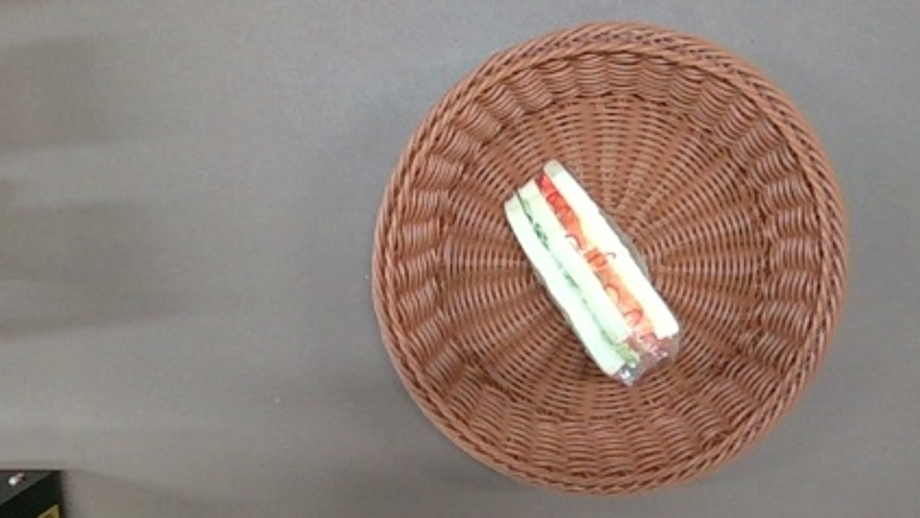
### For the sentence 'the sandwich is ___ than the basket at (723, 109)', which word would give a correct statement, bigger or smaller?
Smaller.

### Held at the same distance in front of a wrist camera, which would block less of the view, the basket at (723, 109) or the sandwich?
The sandwich.

